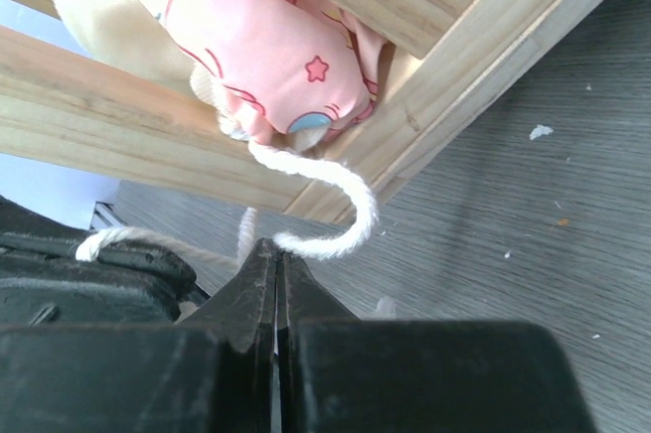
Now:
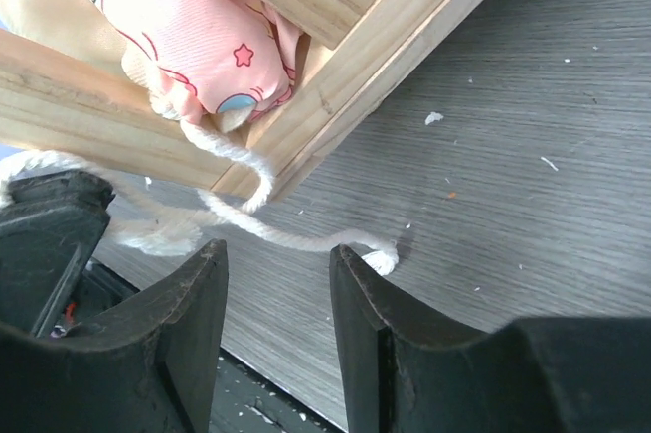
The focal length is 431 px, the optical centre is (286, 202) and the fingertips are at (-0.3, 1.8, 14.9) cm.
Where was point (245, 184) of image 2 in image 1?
[321, 206]
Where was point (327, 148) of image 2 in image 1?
[413, 168]
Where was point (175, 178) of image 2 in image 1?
[244, 201]
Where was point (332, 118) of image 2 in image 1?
[419, 136]
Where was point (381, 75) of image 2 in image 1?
[478, 87]
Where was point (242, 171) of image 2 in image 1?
[317, 193]
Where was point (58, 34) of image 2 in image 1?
[130, 53]
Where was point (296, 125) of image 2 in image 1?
[378, 144]
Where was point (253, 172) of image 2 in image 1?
[329, 193]
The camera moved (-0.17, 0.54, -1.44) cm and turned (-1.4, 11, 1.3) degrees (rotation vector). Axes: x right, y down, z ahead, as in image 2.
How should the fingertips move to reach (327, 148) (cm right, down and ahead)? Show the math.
In image 1: (413, 168)
Lens distortion: small
With the camera's turn undone = (413, 168) rotated by (1.4, -11, -1.3) degrees = (326, 157)
Parallax in y = 157 - 148 = 9 px, too small to triangulate
Depth: about 18.1 cm
Right of the camera = (x - centre x) * depth / focal length = (327 - 286) * 18.1 / 431 = 1.7 cm
Down from the camera = (y - centre y) * depth / focal length = (148 - 202) * 18.1 / 431 = -2.3 cm
From the fingertips = (right, down, depth) - fingertips = (1.7, -2.3, 18.1) - (-0.3, 1.8, 14.9) = (2.0, -4.1, 3.2) cm
Between the fingers? no
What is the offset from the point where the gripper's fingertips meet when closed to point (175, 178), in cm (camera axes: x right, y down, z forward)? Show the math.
In image 1: (244, 201)
Lens distortion: small
With the camera's turn undone = (244, 201) rotated by (1.4, -11, -1.3) degrees = (158, 192)
Parallax in x = 158 - 175 = -17 px
Pixels from centre = 158 - 286 = -128 px
Depth = (focal length * move right - pixels from centre * move ahead) / parallax = (431 * (-0.17) - (-128) * (-1.44)) / (-17) = (-73.27 - 184.32) / (-17) = -257.59 / (-17) = 15.2 cm
Right of the camera = (x - centre x) * depth / focal length = (175 - 286) * 15.2 / 431 = -3.9 cm
Down from the camera = (y - centre y) * depth / focal length = (178 - 202) * 15.2 / 431 = -0.8 cm
From the fingertips = (right, down, depth) - fingertips = (-3.9, -0.8, 15.2) - (-0.3, 1.8, 14.9) = (-3.6, -2.6, 0.3) cm
Between the fingers? no
